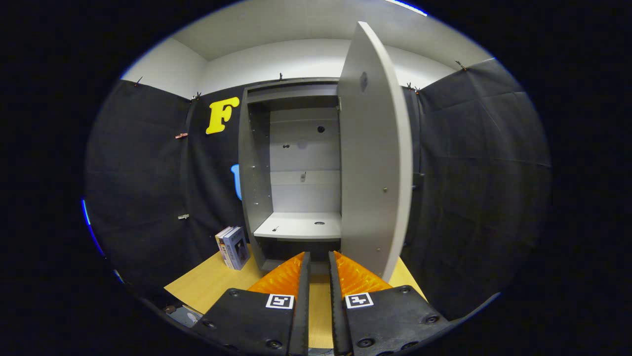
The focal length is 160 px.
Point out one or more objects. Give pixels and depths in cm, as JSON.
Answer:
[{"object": "shoe cabinet", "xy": [296, 163], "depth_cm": 78.3}, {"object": "pale shelf", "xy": [298, 226], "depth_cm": 62.9}, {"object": "wooden desk", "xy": [217, 284], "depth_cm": 51.7}]

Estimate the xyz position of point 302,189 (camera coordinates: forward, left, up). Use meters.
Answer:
(0.799, 0.085, -0.026)

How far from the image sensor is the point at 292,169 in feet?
2.584

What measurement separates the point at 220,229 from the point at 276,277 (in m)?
1.241

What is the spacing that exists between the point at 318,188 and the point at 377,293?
73.4 centimetres

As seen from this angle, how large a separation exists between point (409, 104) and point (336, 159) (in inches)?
35.70

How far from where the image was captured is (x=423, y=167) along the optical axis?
1.059 metres

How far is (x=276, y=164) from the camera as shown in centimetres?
78.5

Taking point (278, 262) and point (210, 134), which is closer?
point (278, 262)

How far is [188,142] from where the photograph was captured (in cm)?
91.5

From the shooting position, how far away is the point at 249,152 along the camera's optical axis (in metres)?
0.549

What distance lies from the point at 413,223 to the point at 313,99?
122.9 cm

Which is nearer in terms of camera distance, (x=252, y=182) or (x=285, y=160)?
(x=252, y=182)

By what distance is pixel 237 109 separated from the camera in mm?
941

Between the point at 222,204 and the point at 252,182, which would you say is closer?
the point at 252,182

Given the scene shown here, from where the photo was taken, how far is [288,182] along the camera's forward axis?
0.796m

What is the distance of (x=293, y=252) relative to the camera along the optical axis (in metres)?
0.725

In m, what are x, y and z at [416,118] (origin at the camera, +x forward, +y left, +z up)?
(1.023, -0.778, 0.605)
